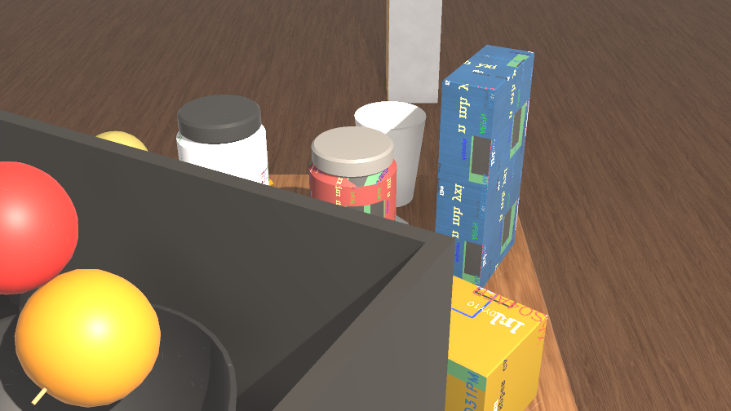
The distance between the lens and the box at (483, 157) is 59.1 centimetres.
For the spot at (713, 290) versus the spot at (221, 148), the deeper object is the spot at (713, 290).
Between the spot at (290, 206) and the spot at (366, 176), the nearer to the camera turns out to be the spot at (290, 206).
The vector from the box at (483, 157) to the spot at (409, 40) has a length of 214.0 centimetres.
